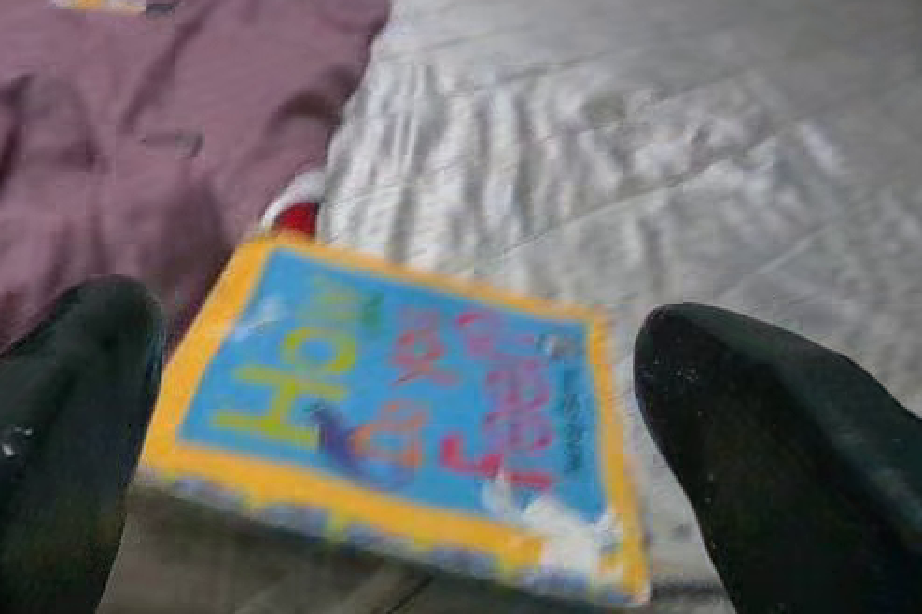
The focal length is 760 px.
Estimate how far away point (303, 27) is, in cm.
70.0
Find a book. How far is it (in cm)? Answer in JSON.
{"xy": [411, 405], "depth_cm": 31.4}
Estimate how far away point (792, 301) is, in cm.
42.7
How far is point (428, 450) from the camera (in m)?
0.295
